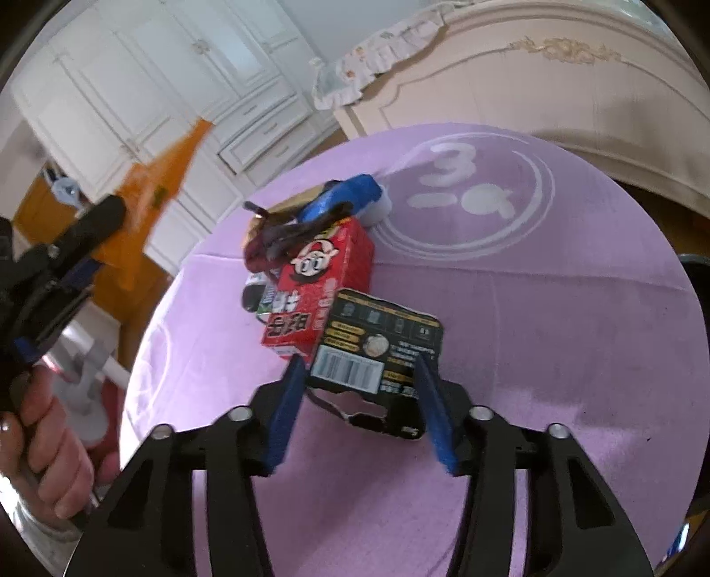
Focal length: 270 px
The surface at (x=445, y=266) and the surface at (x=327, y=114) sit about 101in from each other.
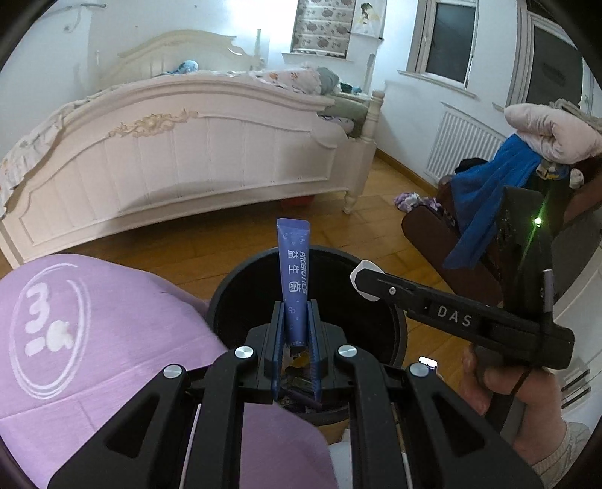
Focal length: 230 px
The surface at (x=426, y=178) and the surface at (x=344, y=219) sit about 40in from each other.
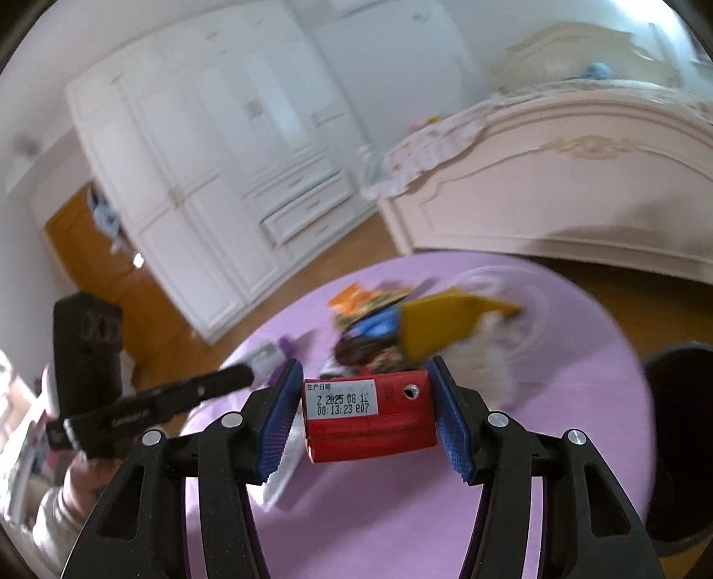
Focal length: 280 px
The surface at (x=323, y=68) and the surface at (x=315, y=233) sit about 65in from each other.
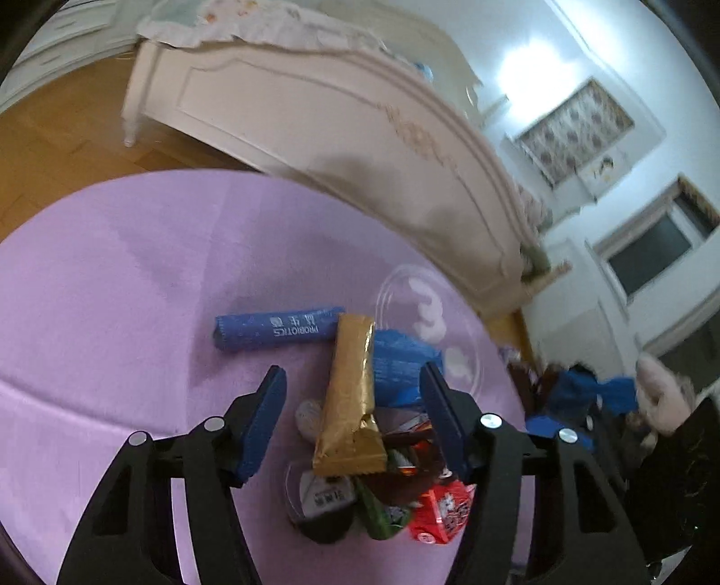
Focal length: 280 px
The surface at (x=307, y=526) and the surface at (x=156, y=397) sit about 4in from each other.
